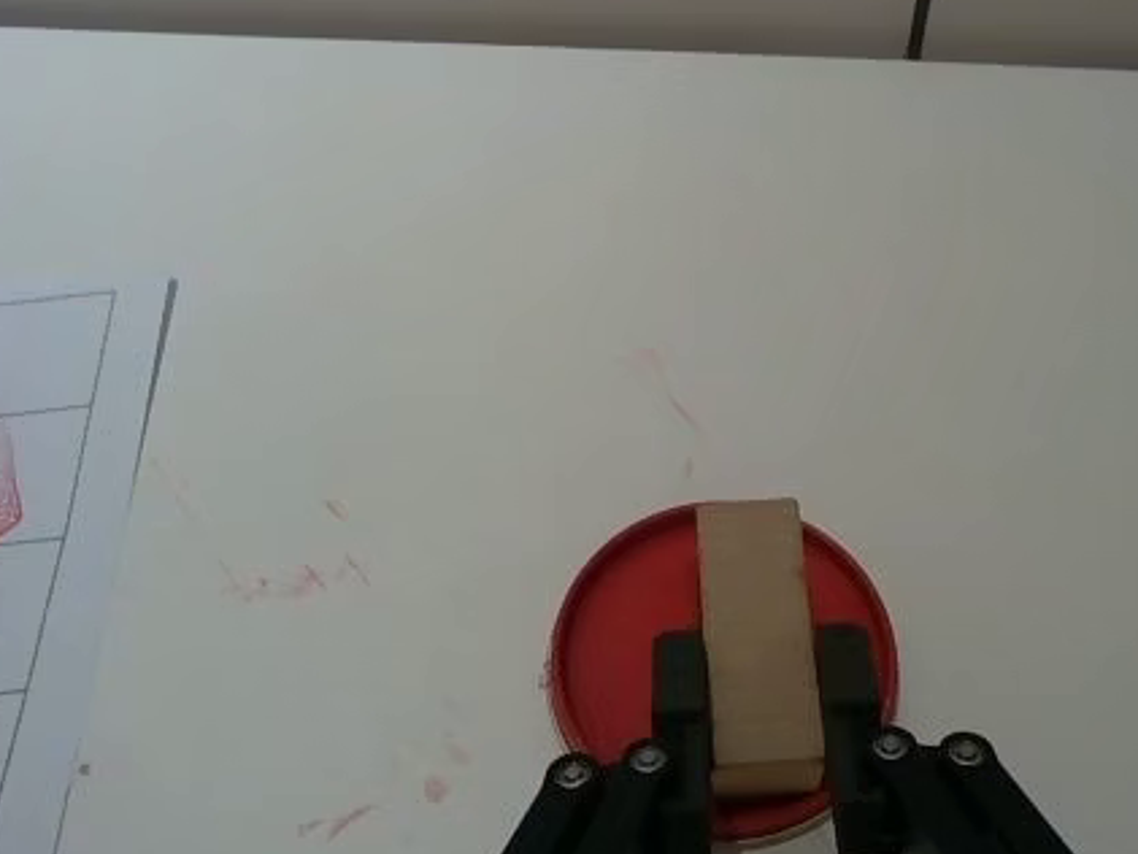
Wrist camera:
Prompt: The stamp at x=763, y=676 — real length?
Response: 4.9 cm.

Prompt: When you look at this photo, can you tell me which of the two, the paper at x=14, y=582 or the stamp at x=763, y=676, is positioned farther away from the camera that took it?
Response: The paper.

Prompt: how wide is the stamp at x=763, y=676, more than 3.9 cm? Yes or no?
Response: No.

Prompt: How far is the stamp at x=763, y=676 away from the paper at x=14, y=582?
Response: 15.8 cm.

